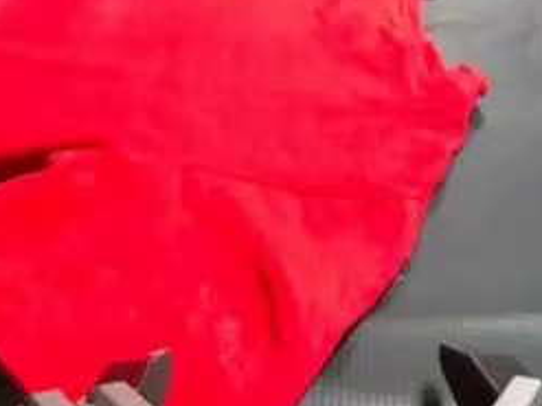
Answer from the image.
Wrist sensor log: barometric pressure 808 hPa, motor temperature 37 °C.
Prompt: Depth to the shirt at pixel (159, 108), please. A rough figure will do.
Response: approx. 0.35 metres

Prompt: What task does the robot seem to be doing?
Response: It seems to be handling a piece of cloth, perhaps to fold it or spread it out.

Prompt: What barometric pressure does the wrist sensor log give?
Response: The log gives a barometric pressure of 808 hPa.

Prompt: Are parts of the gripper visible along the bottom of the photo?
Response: Yes, they are.

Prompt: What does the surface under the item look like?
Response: It is a plain grey surface, with a finely ribbed texture in part of it.

